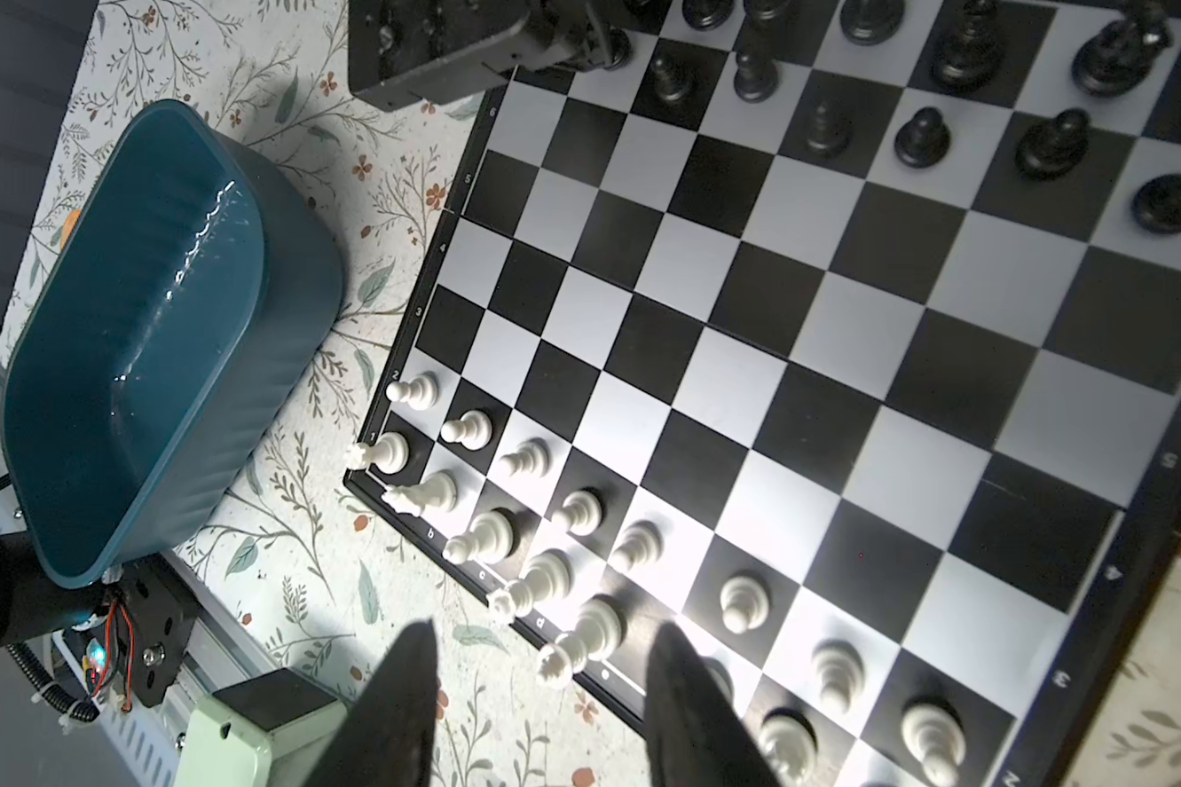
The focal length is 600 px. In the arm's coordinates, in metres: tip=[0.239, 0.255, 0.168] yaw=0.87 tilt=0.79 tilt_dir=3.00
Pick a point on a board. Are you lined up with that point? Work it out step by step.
Board: at (907, 387)
Going straight down, the gripper lands at: (721, 526)
Offset right in the picture ≈ 0.063 m
Offset up in the picture ≈ 0.045 m
Picture right, in the arm's axes = (cos(yaw), sin(yaw)) = (cos(0.87), sin(0.87)) = (0.645, 0.764)
Picture up, in the arm's axes = (-sin(yaw), cos(yaw)) = (-0.764, 0.645)
Move = offset right * picture right + offset up * picture up = 0.063 * (0.645, 0.764) + 0.045 * (-0.764, 0.645) = (0.006, 0.077) m
New position = tip + move = (0.239, 0.255) + (0.006, 0.077) = (0.245, 0.332) m
Distance to move = sqrt(0.006^2 + 0.077^2) = 0.077 m
Lined up (within 0.02 m)? 0.077 >= 0.02, so no
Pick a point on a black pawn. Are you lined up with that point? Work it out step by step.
Black pawn: at (1173, 202)
Going straight down, the gripper lands at: (721, 526)
Offset right in the picture ≈ 0.127 m
Offset up in the picture ≈ 0.088 m
Picture right, in the arm's axes = (cos(yaw), sin(yaw)) = (cos(0.87), sin(0.87)) = (0.645, 0.764)
Picture up, in the arm's axes = (-sin(yaw), cos(yaw)) = (-0.764, 0.645)
Move = offset right * picture right + offset up * picture up = 0.127 * (0.645, 0.764) + 0.088 * (-0.764, 0.645) = (0.015, 0.154) m
New position = tip + move = (0.239, 0.255) + (0.015, 0.154) = (0.254, 0.409) m
Distance to move = sqrt(0.015^2 + 0.154^2) = 0.155 m
Lined up (within 0.02 m)? 0.155 >= 0.02, so no
